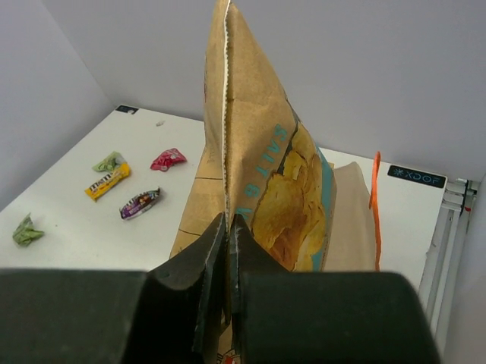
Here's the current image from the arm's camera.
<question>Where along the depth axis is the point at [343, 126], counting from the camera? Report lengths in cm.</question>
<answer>I'd say 68.2 cm.</answer>
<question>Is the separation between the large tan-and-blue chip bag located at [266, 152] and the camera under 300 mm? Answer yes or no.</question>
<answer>yes</answer>
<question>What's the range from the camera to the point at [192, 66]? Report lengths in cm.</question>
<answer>Maybe 79.4 cm.</answer>
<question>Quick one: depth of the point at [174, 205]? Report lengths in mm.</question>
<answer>Close to 753 mm.</answer>
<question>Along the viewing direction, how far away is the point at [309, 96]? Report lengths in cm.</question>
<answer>Looks like 66.8 cm.</answer>
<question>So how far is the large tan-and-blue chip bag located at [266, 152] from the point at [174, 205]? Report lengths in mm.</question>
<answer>Somewhere around 640 mm.</answer>
